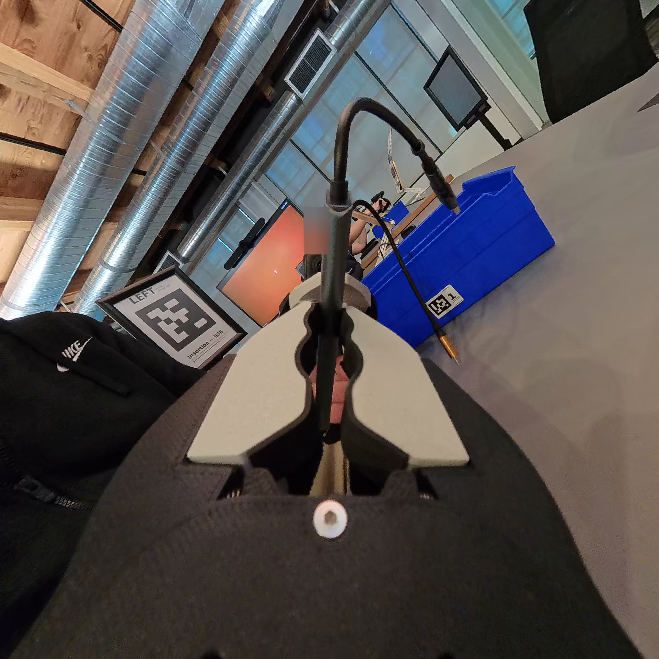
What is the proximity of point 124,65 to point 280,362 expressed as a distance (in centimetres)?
312.4

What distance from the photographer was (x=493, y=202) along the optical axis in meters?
0.302

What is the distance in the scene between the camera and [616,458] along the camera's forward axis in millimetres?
140

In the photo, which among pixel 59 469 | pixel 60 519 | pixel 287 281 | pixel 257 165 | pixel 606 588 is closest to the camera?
pixel 606 588

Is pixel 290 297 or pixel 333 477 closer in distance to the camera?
pixel 290 297

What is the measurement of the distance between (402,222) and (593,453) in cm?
188.7

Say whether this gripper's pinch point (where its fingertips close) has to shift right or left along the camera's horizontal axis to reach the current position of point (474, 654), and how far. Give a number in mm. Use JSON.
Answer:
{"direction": "right", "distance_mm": 19}

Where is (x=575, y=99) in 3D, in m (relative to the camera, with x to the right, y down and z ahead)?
(0.868, -0.810, 0.975)

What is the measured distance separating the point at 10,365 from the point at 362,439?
0.400 m

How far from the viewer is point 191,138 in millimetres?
2886

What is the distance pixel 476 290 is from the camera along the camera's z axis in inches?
13.90

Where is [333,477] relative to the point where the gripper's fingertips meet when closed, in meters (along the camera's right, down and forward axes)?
(0.005, 0.207, 0.225)

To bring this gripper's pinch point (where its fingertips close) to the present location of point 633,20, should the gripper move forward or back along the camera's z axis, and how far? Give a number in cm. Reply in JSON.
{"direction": "forward", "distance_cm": 57.4}

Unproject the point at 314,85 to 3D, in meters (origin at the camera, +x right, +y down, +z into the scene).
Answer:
(-0.201, -3.280, 3.714)

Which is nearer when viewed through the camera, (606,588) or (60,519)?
(606,588)

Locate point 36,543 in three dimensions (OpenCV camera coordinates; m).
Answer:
(-0.225, 0.164, 0.213)

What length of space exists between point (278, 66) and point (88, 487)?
209.89 inches

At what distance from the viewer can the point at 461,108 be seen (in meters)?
1.486

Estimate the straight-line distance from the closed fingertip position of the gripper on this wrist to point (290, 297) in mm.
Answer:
78

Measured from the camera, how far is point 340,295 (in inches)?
4.67

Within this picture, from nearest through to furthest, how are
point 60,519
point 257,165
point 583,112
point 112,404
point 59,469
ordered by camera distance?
point 60,519, point 59,469, point 112,404, point 583,112, point 257,165

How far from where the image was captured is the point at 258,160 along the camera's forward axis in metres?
4.223

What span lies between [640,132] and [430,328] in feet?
1.193

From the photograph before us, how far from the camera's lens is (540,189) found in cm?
48.0

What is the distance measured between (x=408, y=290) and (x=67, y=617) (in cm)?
36.3

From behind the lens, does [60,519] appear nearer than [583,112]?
Yes

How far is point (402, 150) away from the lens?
14.938 ft
